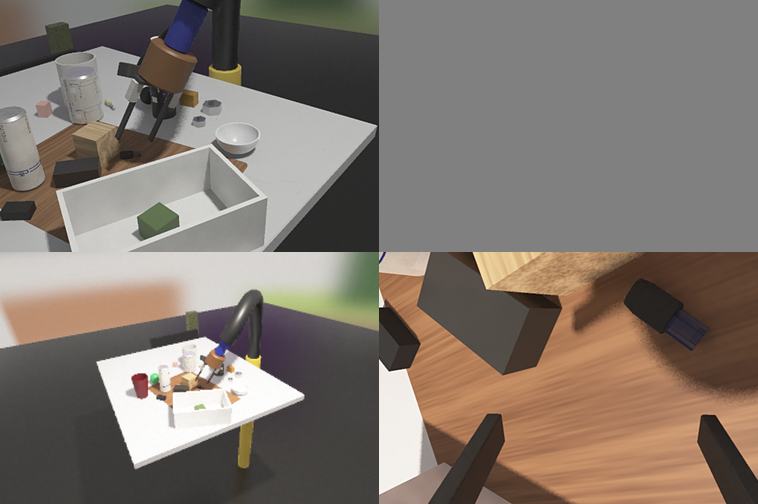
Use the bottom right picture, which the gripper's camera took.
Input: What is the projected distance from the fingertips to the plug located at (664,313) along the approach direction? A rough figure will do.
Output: 4 centimeters
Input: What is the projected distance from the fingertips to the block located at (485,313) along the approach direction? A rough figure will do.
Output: 7 centimeters
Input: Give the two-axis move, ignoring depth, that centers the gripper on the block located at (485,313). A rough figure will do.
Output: left: 6 centimeters, up: 2 centimeters
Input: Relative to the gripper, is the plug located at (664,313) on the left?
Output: no
